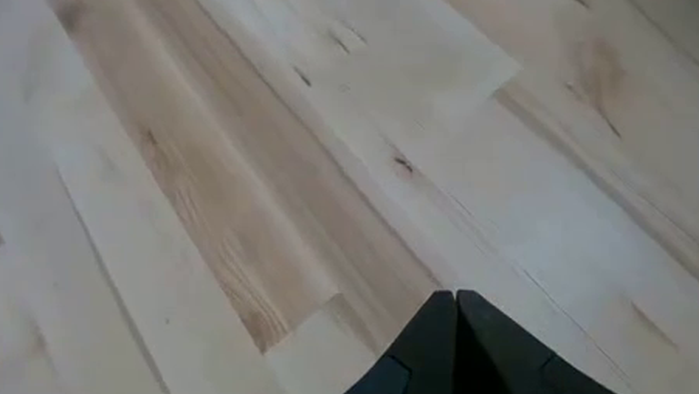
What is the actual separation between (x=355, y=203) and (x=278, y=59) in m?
0.100

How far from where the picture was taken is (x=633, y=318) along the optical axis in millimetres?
177

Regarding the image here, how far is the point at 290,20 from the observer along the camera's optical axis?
29.2 centimetres

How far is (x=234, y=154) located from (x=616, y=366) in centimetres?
20.2

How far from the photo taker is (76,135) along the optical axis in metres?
0.312

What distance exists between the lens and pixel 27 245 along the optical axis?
29.1 cm

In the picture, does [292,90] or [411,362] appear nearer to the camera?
[411,362]

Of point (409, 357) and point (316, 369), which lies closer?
point (409, 357)

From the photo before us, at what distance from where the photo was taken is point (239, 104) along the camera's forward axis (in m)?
0.281

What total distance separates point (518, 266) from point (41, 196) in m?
0.262

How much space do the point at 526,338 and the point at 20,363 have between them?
0.889 feet

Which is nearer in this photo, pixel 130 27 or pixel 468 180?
pixel 468 180

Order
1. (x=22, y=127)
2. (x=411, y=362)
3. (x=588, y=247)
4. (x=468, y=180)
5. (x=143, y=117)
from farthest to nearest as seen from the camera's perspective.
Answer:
(x=22, y=127) → (x=143, y=117) → (x=468, y=180) → (x=588, y=247) → (x=411, y=362)

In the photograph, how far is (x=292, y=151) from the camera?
25.8cm

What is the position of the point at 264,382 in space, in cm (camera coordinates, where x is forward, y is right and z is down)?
(21.6, -3.6, 7.9)

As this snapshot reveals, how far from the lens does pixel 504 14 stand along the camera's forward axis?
0.248m

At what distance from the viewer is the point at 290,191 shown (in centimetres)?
24.9

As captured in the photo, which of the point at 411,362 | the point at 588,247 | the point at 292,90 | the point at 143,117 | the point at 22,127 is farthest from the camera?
the point at 22,127

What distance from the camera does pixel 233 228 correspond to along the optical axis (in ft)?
0.826

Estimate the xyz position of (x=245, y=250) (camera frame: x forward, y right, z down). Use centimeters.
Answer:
(24.5, -4.8, 2.6)

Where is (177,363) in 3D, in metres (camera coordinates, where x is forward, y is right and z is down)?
(0.233, -0.077, 0.076)

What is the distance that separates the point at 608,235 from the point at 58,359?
0.853 feet

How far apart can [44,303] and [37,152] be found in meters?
0.095
